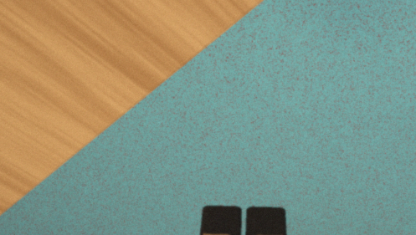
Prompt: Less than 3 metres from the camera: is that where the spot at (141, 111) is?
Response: Yes.

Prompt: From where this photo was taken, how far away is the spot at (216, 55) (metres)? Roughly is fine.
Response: Roughly 1.01 metres.

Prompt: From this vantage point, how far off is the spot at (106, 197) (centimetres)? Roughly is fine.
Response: Roughly 132 centimetres.

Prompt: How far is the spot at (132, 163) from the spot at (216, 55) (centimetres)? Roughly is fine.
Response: Roughly 38 centimetres.

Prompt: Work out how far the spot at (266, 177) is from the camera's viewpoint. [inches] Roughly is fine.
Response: Roughly 48 inches.

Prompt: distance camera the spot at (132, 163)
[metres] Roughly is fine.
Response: Roughly 1.23 metres.

